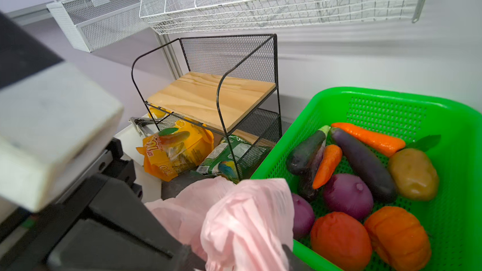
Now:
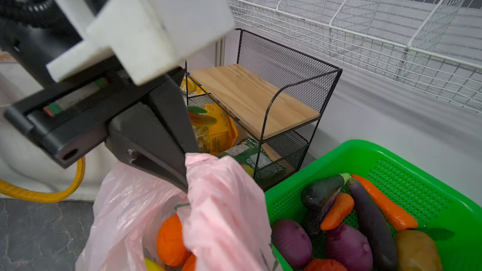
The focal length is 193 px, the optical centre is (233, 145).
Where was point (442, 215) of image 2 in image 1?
[425, 124]
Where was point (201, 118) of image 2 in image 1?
[175, 136]
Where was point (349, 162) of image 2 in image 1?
[324, 114]
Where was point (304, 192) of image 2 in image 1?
[288, 161]
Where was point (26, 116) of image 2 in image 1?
moved
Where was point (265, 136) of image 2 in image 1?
[228, 128]
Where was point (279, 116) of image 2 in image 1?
[237, 103]
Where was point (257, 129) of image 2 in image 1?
[219, 125]
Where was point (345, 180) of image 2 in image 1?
[326, 132]
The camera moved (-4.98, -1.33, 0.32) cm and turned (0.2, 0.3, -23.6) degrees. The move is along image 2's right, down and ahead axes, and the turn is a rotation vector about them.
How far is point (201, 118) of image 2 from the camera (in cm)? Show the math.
In image 1: (175, 136)
Lens distortion: small
Corrected for the turn = (175, 136) rotated by (-0.2, -0.3, 23.6) degrees = (182, 114)
Shift in x = 182 − 201 = -19 px
Pixels from centre = 182 − 233 = -51 px
Depth = (focal length × move right − pixels from centre × move ahead) / shift = (193 × (-4.98) − (-51) × 0.32) / (-19) = (-961.14 − (-16.32)) / (-19) = -944.82 / (-19) = 49.7 cm
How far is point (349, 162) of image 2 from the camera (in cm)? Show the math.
In image 1: (324, 114)
Lens distortion: small
Corrected for the turn = (324, 114) rotated by (-0.2, -0.3, 23.6) degrees = (327, 153)
Shift in x = 327 − 349 = -22 px
Pixels from centre = 327 − 233 = 94 px
Depth = (focal length × move right − pixels from centre × move ahead) / shift = (193 × (-4.98) − 94 × 0.32) / (-22) = (-961.14 − 30.08) / (-22) = -991.22 / (-22) = 45.1 cm
